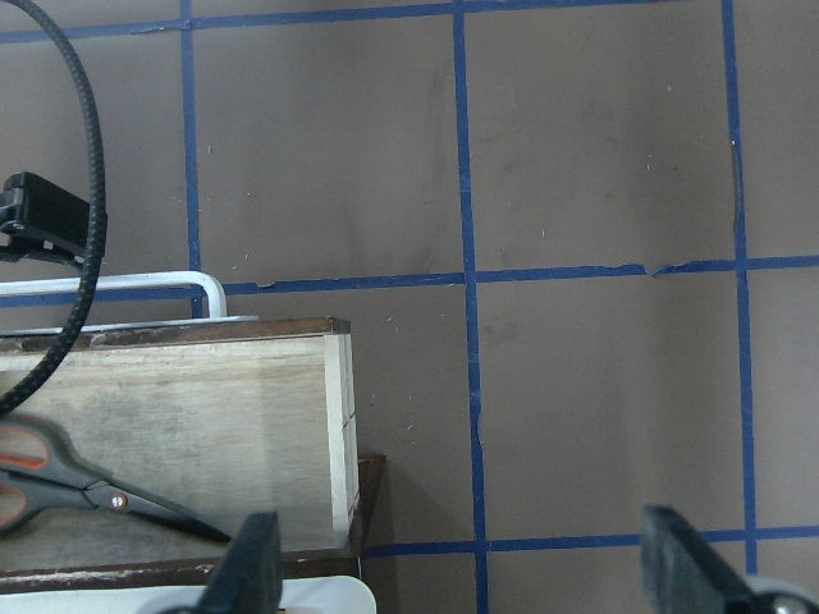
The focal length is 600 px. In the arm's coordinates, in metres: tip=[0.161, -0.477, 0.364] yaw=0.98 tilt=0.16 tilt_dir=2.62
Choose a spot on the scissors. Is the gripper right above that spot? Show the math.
Scissors: pixel (44, 476)
Going straight down, the gripper lands at: (435, 398)
Error right in the image ~ -0.230 m
Error up in the image ~ -0.024 m
Image right, in the arm's axes = (cos(yaw), sin(yaw)) = (cos(0.98), sin(0.98)) = (0.557, 0.830)
Image up, in the arm's axes = (-sin(yaw), cos(yaw)) = (-0.830, 0.557)
Move = error right * image right + error up * image up = -0.230 * (0.557, 0.830) + (-0.024) * (-0.830, 0.557) = (-0.108, -0.204) m
Target = tip + move = (0.161, -0.477) + (-0.108, -0.204) = (0.053, -0.681) m
Distance to move = sqrt((-0.108)**2 + (-0.204)**2) = 0.231 m
Lined up (within 0.02 m)? 0.231 >= 0.02, so no
